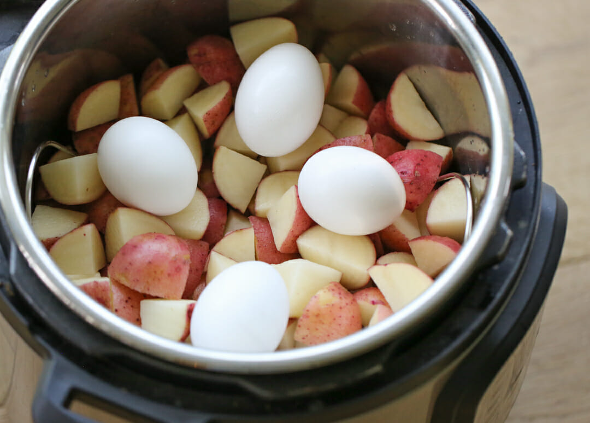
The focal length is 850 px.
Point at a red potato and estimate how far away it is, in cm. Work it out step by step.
Pixel: (153, 265)
Edge pixels: (111, 261), (189, 267)
Size in pixels = sqrt((189 - 111)^2 + (267 - 261)^2) = 78 px
Physical size ≈ 3.7 cm
Distance = focal length * physical size / size in pixels = 850 * 3.7 / 78 = 40.3 cm
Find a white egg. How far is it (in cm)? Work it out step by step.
Pixel: (280, 100)
Edge pixels: (261, 155), (298, 45)
Size in pixels = sqrt((298 - 261)^2 + (155 - 45)^2) = 116 px
Physical size ≈ 5.8 cm
Distance = focal length * physical size / size in pixels = 850 * 5.8 / 116 = 42.5 cm
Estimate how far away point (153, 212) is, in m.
0.42
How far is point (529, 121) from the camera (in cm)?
38.1
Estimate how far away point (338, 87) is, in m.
0.48
